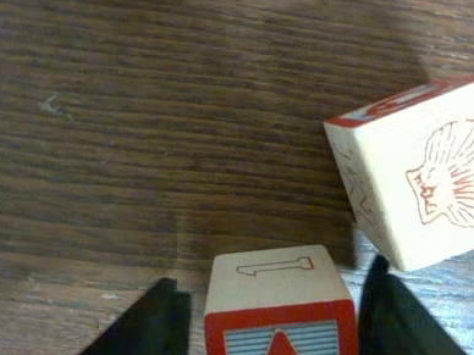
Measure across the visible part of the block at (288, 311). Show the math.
True span: about 2.9 cm
Endpoints: (205, 311), (354, 311)
Span in the image = 354 - 205 = 149 px
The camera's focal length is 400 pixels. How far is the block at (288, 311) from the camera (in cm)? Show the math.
Depth = focal length * true span / span in the image = 400 * 2.9 / 149 = 7.8 cm
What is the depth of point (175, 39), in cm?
10.3
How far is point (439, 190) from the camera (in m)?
0.08
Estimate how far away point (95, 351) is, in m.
0.06
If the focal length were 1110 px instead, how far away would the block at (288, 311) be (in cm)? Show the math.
Depth = focal length * true span / span in the image = 1110 * 2.9 / 149 = 21.6 cm
